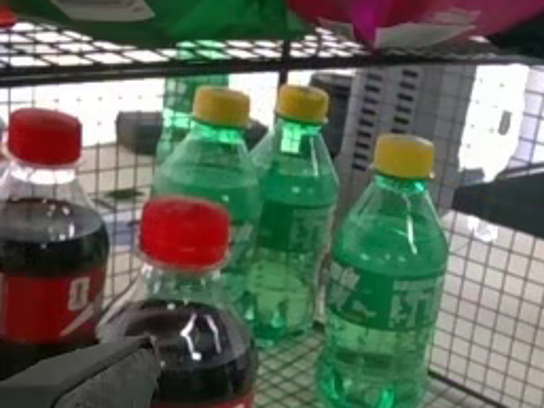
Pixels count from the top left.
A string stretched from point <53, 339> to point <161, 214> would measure 11.0 cm.
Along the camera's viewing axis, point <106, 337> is 27.9 cm out.
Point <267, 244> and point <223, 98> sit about 9.5 cm from each other.
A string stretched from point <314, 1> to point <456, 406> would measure 29.8 cm.
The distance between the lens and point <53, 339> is 35.2 cm.
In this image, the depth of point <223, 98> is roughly 42.5 cm.
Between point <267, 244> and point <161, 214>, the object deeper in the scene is point <267, 244>.
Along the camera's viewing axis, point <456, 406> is 47.0 cm out.
